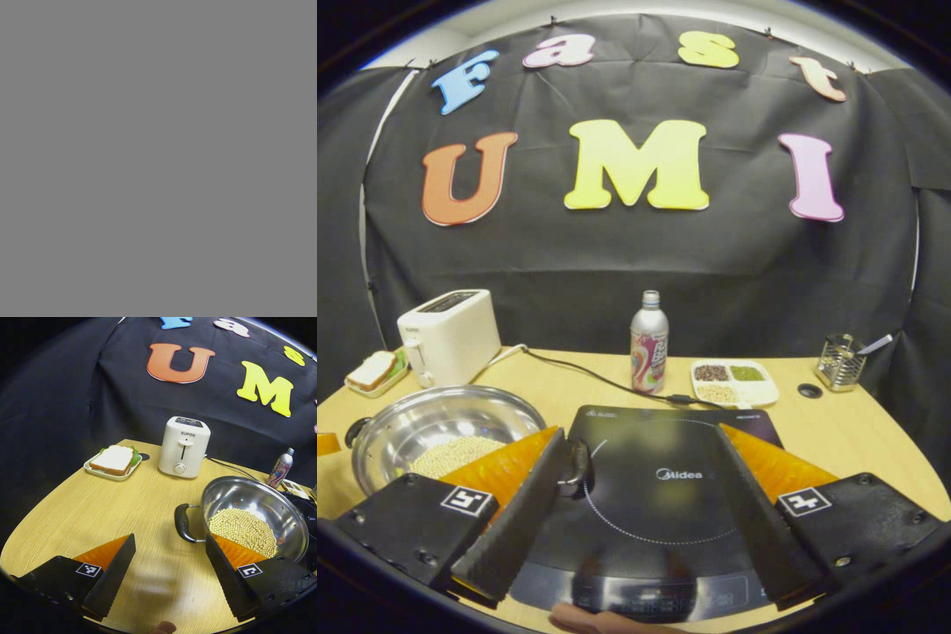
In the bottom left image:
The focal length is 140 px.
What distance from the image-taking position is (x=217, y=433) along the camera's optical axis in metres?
0.580

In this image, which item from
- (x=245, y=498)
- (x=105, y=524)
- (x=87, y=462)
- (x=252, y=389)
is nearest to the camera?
(x=105, y=524)

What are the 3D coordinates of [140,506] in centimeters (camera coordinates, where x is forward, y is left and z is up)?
(27.3, 3.6, -7.0)

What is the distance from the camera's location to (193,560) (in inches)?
7.06

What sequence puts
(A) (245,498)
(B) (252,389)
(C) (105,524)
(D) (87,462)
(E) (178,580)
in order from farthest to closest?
(B) (252,389)
(D) (87,462)
(A) (245,498)
(C) (105,524)
(E) (178,580)

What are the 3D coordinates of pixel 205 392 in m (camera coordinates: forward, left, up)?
(0.499, -0.196, 0.423)

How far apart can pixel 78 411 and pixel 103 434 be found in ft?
0.635

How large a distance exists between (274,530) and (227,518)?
13.4cm

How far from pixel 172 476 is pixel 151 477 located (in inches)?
2.30

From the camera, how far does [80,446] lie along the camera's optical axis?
0.597m

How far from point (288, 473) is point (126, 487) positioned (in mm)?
879

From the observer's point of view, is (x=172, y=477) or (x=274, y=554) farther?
(x=172, y=477)

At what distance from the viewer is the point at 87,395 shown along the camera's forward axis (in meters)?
0.516

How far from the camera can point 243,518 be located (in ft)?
0.840

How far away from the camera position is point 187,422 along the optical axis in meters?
0.374

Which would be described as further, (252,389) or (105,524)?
(252,389)

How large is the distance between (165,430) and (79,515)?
28.8 centimetres

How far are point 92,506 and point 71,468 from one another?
46.8 cm

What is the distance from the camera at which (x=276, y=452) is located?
568 mm

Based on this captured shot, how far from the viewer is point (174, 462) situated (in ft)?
1.168

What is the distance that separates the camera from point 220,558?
89mm

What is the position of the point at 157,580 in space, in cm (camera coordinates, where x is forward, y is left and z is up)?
(14.6, 0.8, -16.6)

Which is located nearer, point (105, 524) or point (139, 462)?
point (105, 524)
